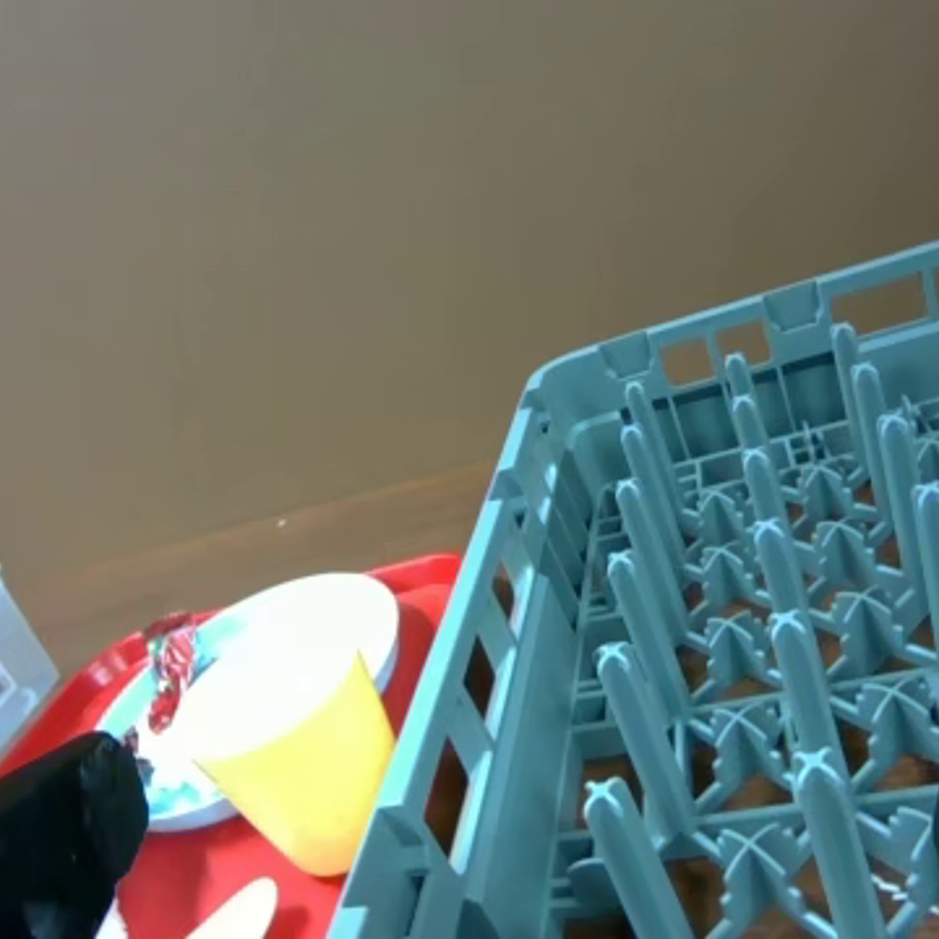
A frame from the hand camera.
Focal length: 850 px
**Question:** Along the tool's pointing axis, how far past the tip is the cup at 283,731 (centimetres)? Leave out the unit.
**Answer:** 16.1

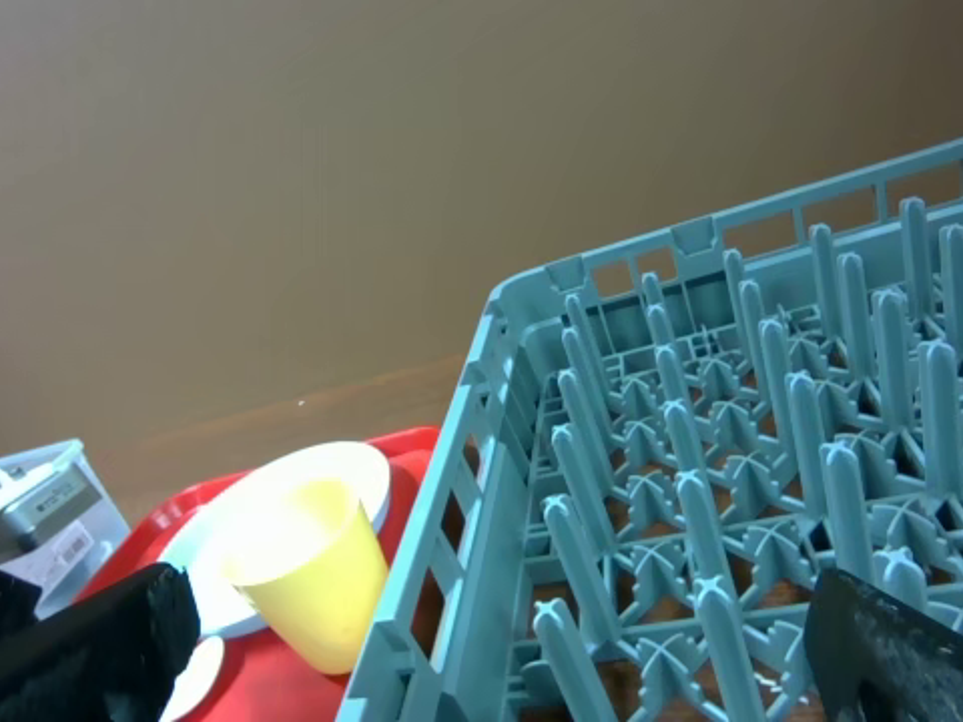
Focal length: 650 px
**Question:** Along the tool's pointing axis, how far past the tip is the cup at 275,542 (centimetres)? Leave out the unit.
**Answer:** 20.3

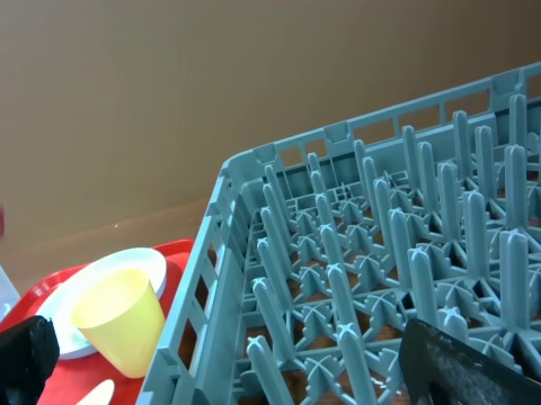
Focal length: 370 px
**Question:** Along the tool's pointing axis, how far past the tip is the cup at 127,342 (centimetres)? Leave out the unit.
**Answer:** 15.8

